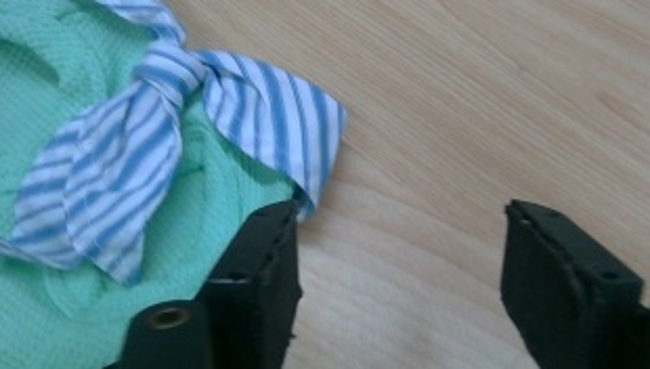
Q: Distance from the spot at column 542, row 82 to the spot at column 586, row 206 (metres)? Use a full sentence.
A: Going straight from the spot at column 586, row 206 to the spot at column 542, row 82 covers 0.060 m.
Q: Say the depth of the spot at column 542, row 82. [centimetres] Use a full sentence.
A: The spot at column 542, row 82 is at a depth of 19.5 cm.
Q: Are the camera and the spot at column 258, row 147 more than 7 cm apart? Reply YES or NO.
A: YES
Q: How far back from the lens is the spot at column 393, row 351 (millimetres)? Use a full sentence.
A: From the viewpoint of this photo, the spot at column 393, row 351 is 148 mm away.
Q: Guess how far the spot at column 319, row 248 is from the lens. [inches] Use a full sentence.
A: Relative to the camera, the spot at column 319, row 248 sits at a depth of 6.5 in.
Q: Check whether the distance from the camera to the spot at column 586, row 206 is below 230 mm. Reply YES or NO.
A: YES
